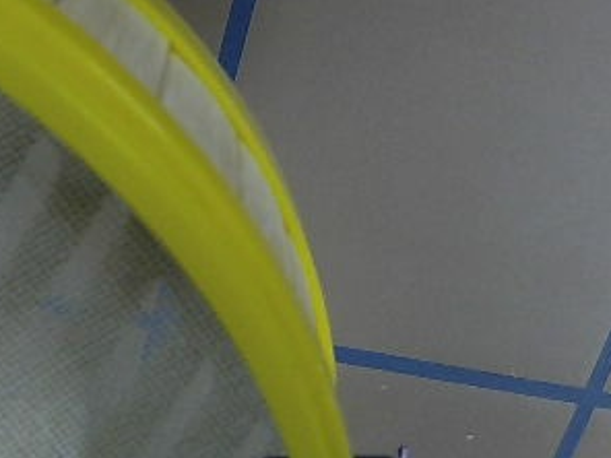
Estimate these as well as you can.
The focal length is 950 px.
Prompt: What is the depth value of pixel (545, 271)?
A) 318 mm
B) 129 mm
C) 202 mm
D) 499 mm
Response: D

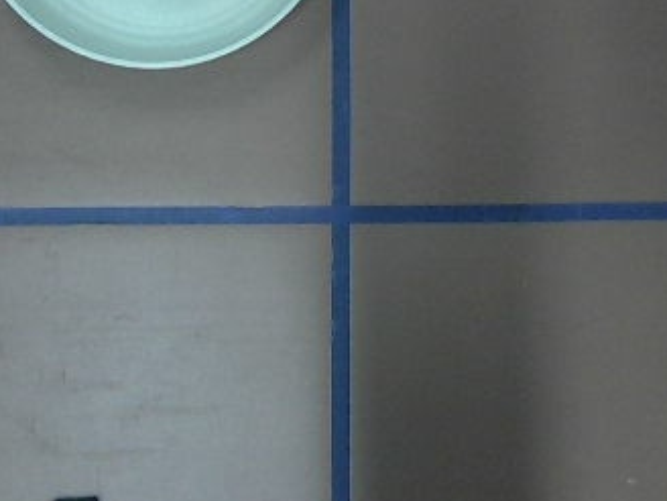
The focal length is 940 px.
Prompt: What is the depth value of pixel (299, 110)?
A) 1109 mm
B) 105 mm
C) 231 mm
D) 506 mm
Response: D

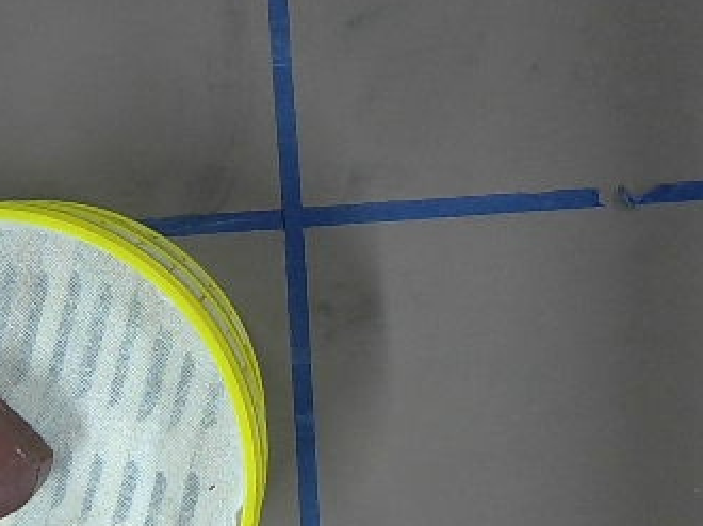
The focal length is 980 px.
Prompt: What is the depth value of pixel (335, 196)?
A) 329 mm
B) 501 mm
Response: B

